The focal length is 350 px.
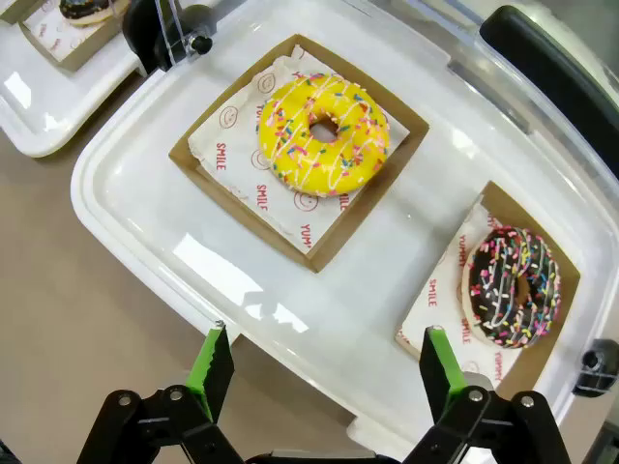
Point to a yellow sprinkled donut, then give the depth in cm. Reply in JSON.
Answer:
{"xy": [325, 132], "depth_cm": 25.2}

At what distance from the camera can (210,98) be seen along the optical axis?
261mm

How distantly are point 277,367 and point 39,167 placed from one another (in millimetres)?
270

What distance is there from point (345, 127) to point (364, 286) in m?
0.12

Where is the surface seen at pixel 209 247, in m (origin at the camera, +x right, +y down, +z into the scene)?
(-0.072, 0.004, 0.244)

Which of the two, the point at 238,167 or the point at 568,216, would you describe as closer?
the point at 238,167

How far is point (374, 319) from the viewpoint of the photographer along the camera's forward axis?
25.0 cm

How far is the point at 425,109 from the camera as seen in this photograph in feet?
0.93

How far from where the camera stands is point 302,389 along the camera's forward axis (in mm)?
244

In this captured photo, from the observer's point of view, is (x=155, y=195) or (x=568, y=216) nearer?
(x=155, y=195)

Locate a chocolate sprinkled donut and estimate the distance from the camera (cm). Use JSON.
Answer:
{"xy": [513, 288], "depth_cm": 22.6}

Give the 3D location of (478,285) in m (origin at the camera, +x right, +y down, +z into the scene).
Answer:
(0.119, 0.031, 0.228)

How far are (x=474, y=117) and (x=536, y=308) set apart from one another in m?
0.18

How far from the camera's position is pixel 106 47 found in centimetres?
25.4

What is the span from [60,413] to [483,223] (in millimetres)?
390

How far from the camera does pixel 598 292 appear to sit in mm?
269

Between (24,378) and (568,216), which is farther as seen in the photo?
(568,216)

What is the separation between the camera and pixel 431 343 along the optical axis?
12.2 centimetres

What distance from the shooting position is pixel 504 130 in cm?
29.0
